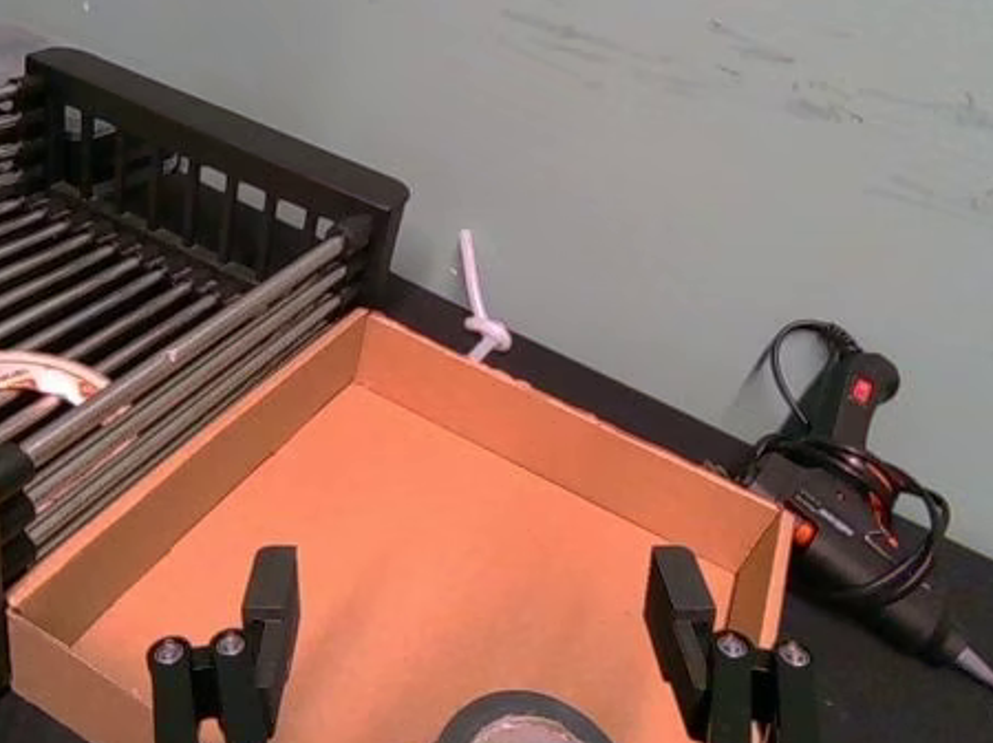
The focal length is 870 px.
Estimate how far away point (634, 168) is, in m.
0.435
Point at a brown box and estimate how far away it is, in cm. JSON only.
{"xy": [471, 521], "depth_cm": 35.9}
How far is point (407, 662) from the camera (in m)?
0.296
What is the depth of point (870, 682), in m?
0.337
